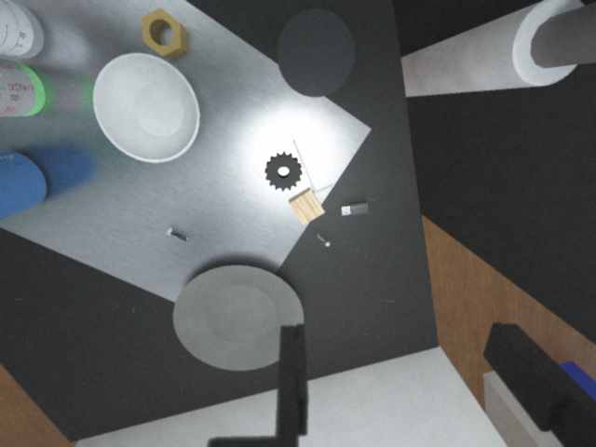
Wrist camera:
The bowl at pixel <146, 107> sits fifteen inches from the gripper's fingertips.
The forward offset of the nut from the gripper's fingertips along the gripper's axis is twelve inches.
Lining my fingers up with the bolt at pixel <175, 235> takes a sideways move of eight inches left.
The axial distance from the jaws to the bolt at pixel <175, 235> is twelve inches.
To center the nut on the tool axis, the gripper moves seven inches left and five inches up.
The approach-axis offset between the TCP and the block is twelve inches.
